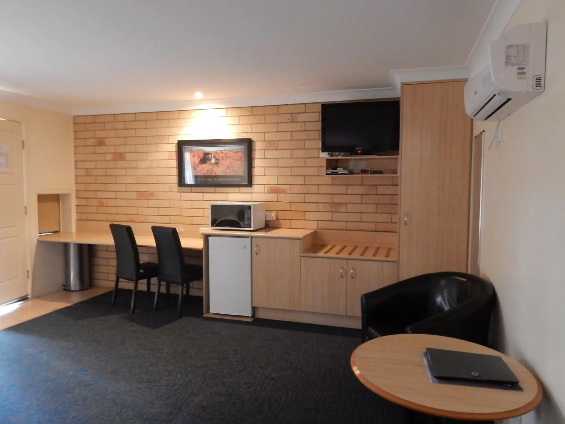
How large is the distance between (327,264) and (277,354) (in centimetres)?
96

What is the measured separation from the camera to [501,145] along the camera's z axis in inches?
92.3

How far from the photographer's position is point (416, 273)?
11.7 feet

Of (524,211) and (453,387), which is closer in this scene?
(453,387)

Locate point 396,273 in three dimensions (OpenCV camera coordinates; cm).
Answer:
(103, 55, 366)

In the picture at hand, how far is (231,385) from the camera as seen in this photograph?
2.84 m

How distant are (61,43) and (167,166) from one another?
7.31 ft

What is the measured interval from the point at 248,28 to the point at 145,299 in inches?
138

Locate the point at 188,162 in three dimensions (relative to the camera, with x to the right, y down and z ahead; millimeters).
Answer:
(-1124, -591, 4894)

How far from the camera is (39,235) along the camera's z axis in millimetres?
5007

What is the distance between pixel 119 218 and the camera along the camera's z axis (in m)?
5.30

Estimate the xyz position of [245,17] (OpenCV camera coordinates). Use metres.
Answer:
(-0.22, -1.16, 2.43)

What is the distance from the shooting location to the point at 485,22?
2509 mm

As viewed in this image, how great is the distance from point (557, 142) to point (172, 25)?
220cm

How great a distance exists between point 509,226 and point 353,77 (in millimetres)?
2177

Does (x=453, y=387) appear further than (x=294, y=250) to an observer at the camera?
No

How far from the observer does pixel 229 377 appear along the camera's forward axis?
2.95 meters

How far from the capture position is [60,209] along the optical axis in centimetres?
546

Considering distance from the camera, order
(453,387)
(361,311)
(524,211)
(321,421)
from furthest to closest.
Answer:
(361,311)
(321,421)
(524,211)
(453,387)

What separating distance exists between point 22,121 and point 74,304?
2.17 metres

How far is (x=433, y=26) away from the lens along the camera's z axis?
2.59m

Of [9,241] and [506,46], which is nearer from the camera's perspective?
[506,46]

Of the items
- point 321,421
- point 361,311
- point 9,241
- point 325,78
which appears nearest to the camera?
point 321,421
